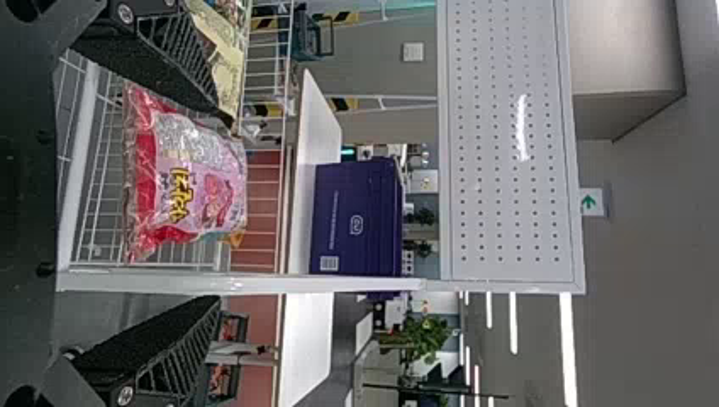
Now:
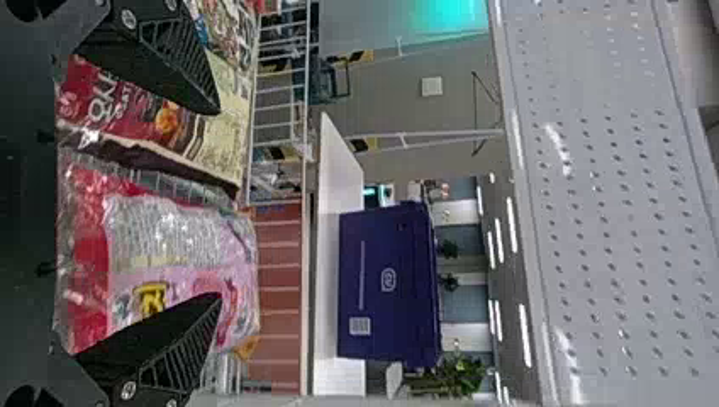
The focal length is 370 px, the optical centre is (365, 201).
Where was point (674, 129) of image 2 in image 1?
[553, 96]
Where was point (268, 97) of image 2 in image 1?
[258, 51]
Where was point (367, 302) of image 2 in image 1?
[336, 243]
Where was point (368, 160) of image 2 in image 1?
[347, 119]
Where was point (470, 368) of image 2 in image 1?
[436, 328]
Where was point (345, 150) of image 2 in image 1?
[324, 107]
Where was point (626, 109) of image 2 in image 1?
[524, 79]
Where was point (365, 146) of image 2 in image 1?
[345, 105]
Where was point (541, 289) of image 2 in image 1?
[449, 203]
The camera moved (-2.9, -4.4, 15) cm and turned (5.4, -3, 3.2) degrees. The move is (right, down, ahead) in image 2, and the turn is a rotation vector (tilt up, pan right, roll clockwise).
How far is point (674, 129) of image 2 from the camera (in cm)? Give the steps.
Same point in image 1: (553, 96)
Lens distortion: small
Corrected for the turn = (553, 96) rotated by (-5.4, 3, -3.2) degrees = (568, 120)
Disparity in x = 568 - 674 = -106 px
Pixels from centre = 568 - 365 = 203 px
Depth = (focal length × move right - pixels from centre × move ahead) / disparity = (370 × (-2.9) - 203 × 15) / (-106) = (-1073 - 3045) / (-106) = -4118 / (-106) = 38.8 cm
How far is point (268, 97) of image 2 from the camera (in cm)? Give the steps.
Same point in image 1: (258, 51)
Lens distortion: small
Corrected for the turn = (258, 51) rotated by (-5.4, 3, -3.2) degrees = (275, 97)
Disparity in x = 275 - 268 = 7 px, too small to triangulate
Estimated depth ≈ 233.0 cm
